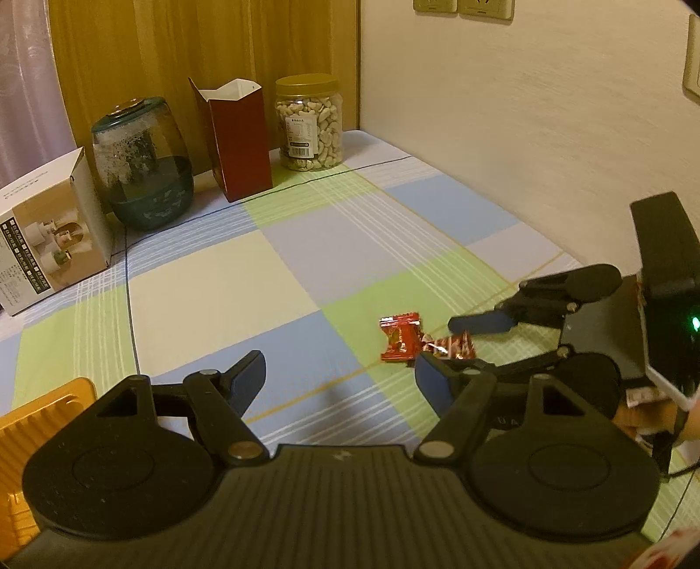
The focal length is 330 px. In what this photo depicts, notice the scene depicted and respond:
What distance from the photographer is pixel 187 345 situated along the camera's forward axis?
0.261 m

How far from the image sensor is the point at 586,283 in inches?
7.14

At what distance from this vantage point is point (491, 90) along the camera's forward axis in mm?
340

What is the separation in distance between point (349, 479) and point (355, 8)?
0.650m

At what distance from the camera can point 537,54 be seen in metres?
0.257

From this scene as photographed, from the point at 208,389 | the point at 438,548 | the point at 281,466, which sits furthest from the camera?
the point at 208,389

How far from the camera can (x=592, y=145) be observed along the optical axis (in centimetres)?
25.7

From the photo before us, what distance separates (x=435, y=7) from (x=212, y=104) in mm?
335

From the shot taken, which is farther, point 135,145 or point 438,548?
point 135,145

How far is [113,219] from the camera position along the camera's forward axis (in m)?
0.413

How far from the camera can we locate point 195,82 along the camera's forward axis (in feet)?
1.305

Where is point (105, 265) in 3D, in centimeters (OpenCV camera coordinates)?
(-29.5, -1.4, 33.4)

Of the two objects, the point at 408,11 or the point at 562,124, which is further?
the point at 408,11

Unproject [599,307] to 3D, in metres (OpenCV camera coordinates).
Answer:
(0.164, 0.020, 0.158)

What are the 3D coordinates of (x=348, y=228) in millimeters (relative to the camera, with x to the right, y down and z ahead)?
(9, -55, 373)

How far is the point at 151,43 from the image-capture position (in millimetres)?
318

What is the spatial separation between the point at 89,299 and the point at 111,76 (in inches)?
12.43

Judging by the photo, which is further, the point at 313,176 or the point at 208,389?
the point at 313,176

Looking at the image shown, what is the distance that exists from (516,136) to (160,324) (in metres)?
0.458

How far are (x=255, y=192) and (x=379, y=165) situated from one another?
0.650 feet

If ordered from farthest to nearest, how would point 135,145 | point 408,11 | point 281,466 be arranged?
point 408,11 > point 135,145 > point 281,466

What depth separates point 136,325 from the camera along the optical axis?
0.277m

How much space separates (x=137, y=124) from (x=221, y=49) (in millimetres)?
197
